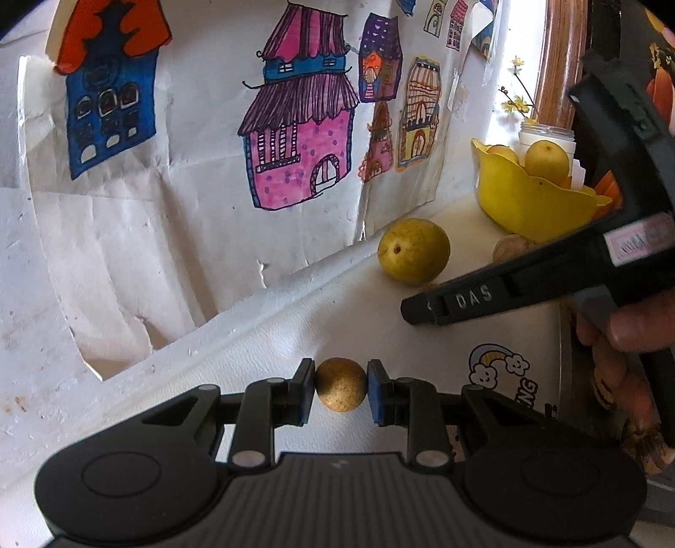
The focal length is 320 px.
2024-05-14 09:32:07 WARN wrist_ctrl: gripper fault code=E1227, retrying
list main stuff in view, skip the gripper round fruits, yellow bowl, house drawings, white jar, a hand
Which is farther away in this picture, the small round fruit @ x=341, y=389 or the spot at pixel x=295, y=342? spot at pixel x=295, y=342
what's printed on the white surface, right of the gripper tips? a rainbow with clouds
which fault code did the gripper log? E1227
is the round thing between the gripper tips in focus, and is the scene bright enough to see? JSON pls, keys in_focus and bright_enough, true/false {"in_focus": true, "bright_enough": true}
